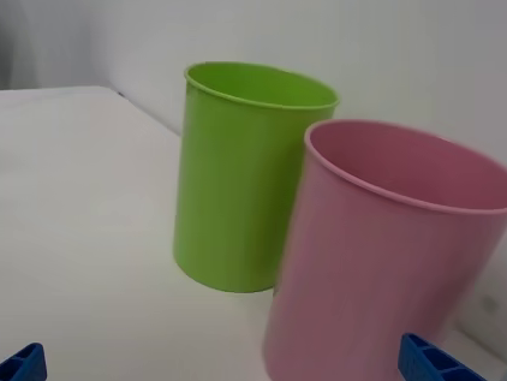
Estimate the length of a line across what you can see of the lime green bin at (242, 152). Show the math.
Real size ≈ 26.4 cm
Edges: (248, 291), (263, 66)
Size in pixels = √((263 - 248)² + (291 - 66)²) = 225 px
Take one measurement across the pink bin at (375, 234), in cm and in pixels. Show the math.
Real size ≈ 13.7 cm
Edges: (283, 258), (462, 294)
Size in pixels = √((462 - 283)² + (294 - 258)²) = 183 px
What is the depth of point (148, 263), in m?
0.56
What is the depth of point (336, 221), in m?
0.33
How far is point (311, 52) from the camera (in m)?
0.64
